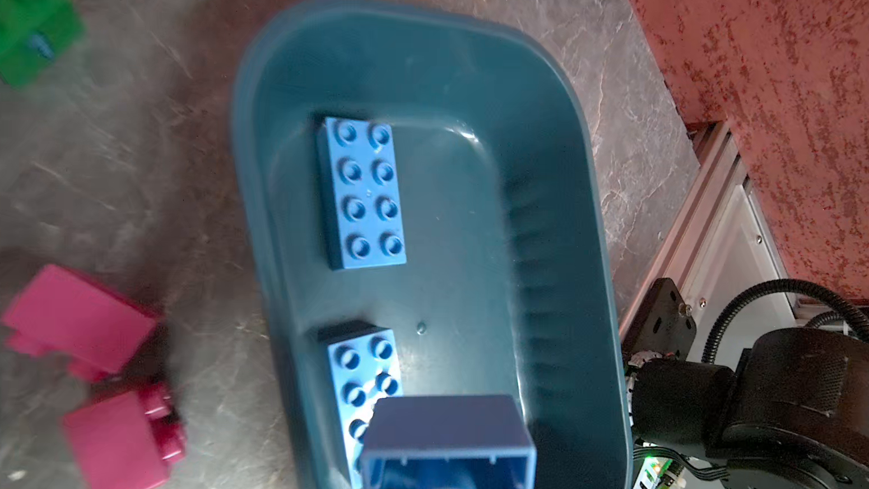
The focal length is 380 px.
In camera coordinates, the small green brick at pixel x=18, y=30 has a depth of 11.9 cm.
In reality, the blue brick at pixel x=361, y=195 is 3.5 cm wide.
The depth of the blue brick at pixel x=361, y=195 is 17.4 cm.
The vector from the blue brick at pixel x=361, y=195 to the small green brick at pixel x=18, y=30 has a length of 11.7 cm.
